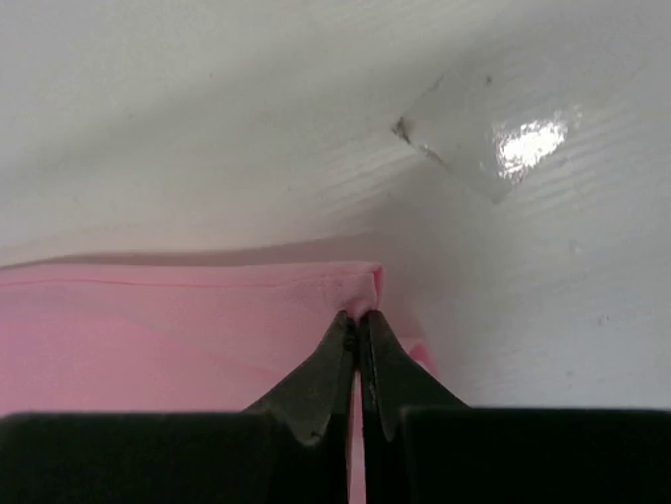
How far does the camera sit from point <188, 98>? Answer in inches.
about 7.4 inches

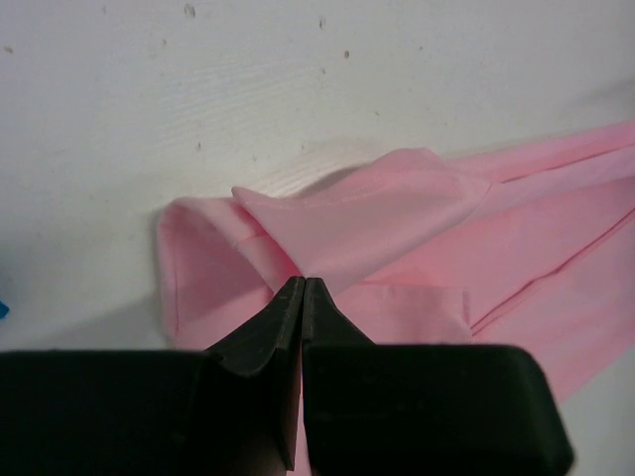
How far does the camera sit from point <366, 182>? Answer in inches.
about 10.4 inches

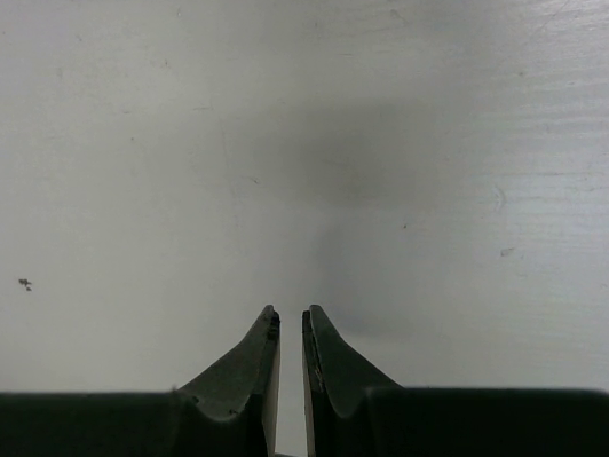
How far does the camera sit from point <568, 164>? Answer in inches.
about 6.0 inches

